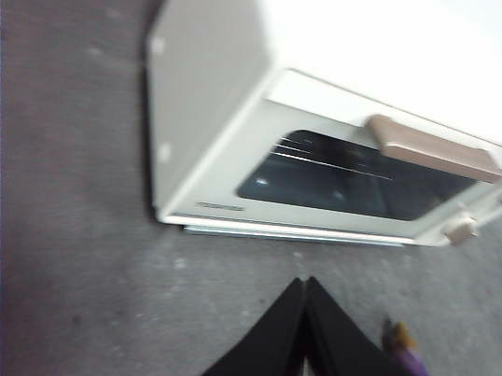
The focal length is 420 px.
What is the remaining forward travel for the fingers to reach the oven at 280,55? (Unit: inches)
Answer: about 5.0 in
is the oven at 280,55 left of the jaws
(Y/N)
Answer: Y
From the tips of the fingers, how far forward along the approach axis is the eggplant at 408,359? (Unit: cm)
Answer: about 22.2 cm
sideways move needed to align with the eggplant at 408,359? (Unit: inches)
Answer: 3.9 in right
